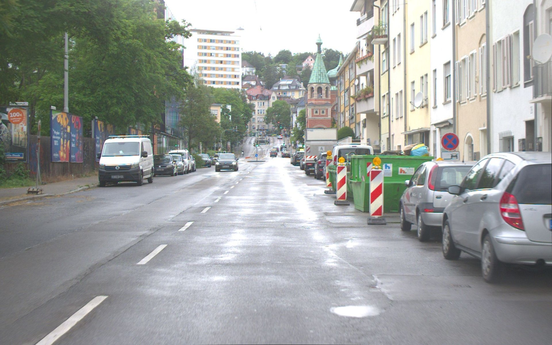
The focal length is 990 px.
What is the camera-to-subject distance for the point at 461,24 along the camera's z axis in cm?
4174

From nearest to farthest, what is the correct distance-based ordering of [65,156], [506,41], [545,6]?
[545,6]
[506,41]
[65,156]

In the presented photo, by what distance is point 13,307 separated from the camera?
982cm

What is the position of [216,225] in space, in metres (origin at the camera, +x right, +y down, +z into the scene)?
(-1.16, 1.13, 19.86)

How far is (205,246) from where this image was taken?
15.8 metres

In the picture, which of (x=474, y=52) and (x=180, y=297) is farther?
(x=474, y=52)

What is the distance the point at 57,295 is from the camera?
10.7 meters

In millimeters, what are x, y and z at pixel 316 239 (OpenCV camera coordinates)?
(755, 1237, 17454)

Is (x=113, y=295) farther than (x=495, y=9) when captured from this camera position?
No

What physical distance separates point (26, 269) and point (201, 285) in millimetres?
2781

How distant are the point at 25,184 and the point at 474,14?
18752mm

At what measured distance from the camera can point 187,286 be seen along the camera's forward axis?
11.3 metres

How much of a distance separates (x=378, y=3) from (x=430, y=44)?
2854cm

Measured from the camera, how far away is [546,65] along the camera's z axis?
2770cm

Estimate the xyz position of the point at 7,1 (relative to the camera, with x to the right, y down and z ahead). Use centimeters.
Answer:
(-511, -319, 1890)

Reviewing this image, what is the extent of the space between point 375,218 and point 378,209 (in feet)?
0.77

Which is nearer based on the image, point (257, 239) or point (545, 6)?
point (257, 239)

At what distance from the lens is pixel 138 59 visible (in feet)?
212

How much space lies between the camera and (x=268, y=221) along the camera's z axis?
20856mm

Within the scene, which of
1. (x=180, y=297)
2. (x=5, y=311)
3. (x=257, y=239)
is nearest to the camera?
(x=5, y=311)

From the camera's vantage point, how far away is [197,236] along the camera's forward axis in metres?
17.4

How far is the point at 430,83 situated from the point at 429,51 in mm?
1589

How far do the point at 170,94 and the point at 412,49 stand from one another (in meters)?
18.4
